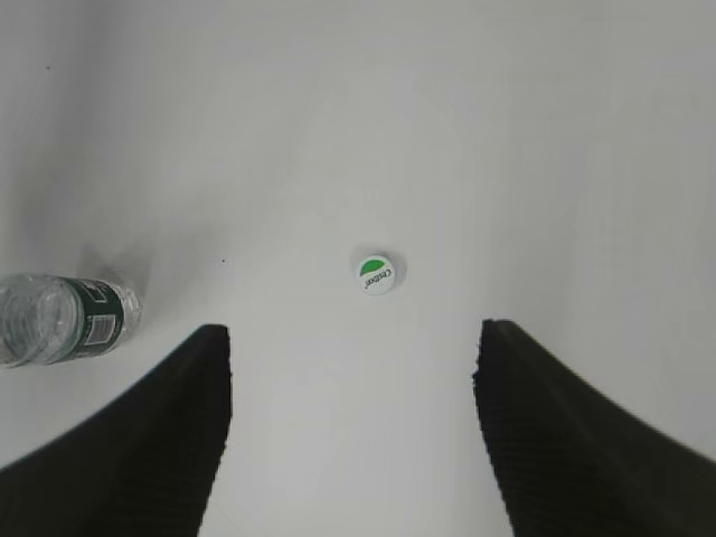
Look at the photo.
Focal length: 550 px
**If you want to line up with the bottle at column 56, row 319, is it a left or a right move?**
left

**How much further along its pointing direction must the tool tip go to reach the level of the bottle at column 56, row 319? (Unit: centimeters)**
20.2 centimeters

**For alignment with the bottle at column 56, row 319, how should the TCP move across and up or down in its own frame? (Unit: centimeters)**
left 18.4 centimeters, down 11.0 centimeters

